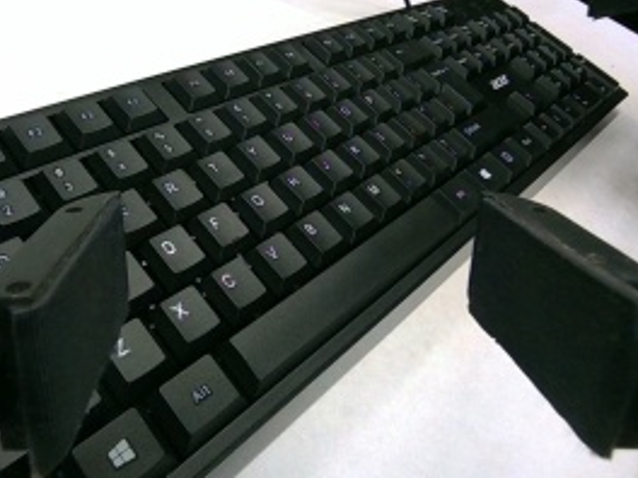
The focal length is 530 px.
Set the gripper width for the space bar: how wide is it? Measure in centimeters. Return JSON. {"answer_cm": 1.6}
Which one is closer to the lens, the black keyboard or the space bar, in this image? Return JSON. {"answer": "space bar"}
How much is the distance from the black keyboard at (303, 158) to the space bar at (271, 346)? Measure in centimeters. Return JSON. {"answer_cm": 8.3}
